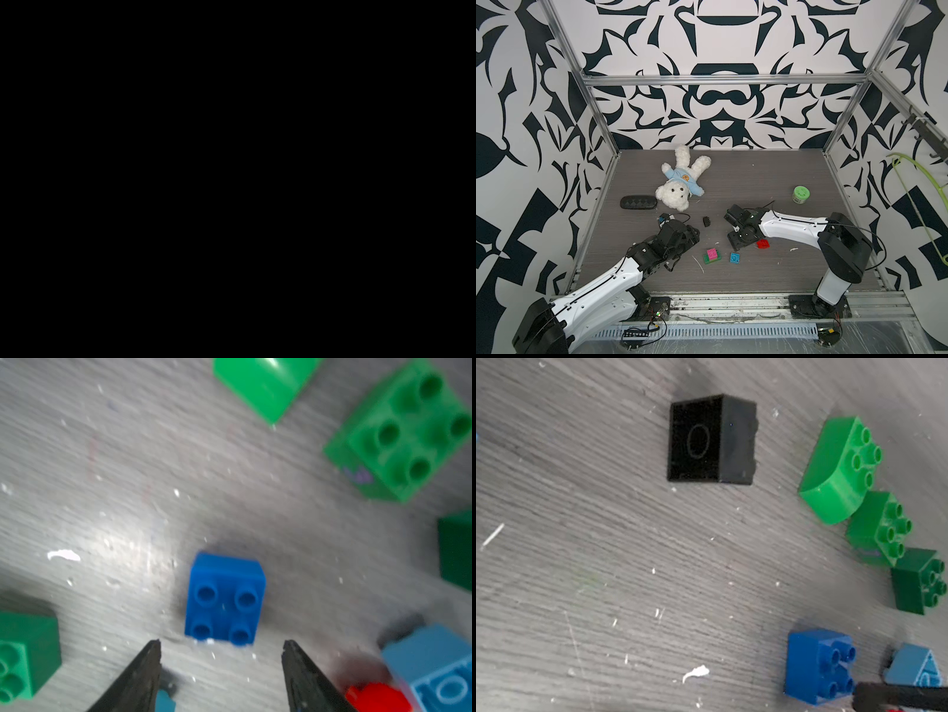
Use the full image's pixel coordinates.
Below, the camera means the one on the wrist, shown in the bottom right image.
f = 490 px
The black brick at pixel 710,441 and point 641,370 sit about 0.039m from each other.
The black brick at pixel 710,441 lies at roughly 0.188m from the camera.
Point 663,582 appears at a camera distance of 0.207m.
